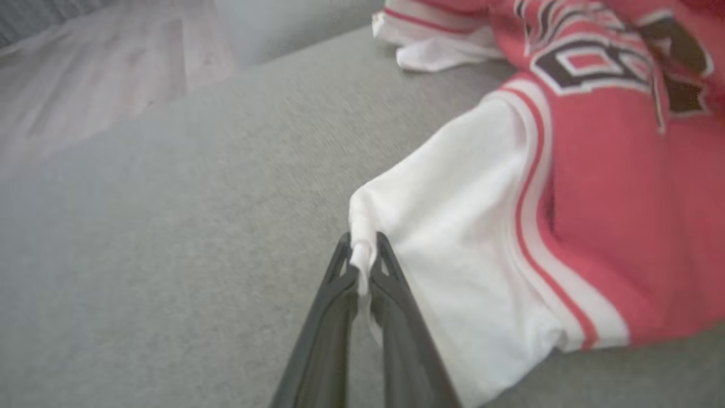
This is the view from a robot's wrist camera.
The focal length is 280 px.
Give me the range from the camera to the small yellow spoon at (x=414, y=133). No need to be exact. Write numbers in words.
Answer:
Not in this picture.
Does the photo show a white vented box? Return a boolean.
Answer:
False
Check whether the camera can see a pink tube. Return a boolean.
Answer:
False
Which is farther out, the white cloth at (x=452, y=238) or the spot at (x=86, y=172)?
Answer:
The spot at (x=86, y=172).
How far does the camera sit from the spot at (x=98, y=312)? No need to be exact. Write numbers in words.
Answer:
Thirteen centimetres.
